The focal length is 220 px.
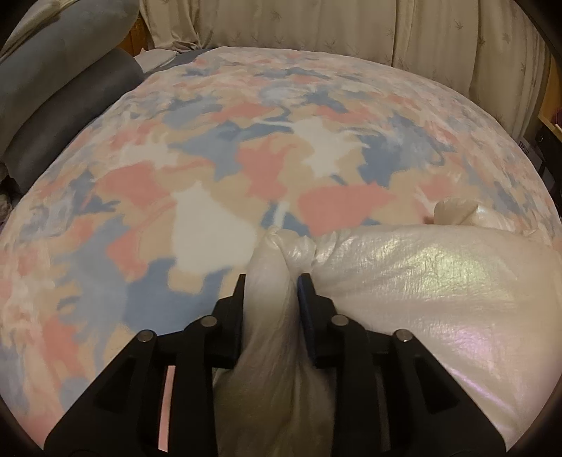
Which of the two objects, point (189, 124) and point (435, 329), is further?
point (189, 124)

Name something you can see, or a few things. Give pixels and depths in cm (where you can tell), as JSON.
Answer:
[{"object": "shiny white garment", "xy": [438, 288]}, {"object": "bed", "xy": [197, 148], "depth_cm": 29.6}, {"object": "bedspread", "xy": [210, 168], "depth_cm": 26.7}]

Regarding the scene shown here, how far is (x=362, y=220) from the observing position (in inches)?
8.70

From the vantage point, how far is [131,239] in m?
0.201

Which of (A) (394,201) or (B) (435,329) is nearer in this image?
(B) (435,329)

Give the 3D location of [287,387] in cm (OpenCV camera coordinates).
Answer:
(0.5, 7.9, 8.4)

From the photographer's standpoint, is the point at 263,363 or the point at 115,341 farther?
the point at 115,341

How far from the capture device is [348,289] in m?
0.136

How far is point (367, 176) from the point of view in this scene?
0.263m

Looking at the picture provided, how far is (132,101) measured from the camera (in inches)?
18.17

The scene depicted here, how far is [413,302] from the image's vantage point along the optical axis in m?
0.122

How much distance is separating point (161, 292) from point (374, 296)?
175mm

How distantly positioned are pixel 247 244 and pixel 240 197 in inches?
2.41

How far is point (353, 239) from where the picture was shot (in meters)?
0.155

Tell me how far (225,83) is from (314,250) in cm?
54.3

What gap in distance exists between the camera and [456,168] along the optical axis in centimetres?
29.6

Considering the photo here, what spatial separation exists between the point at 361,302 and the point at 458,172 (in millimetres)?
360

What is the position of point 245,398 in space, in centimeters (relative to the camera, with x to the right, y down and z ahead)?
(-1.3, 7.4, 7.1)
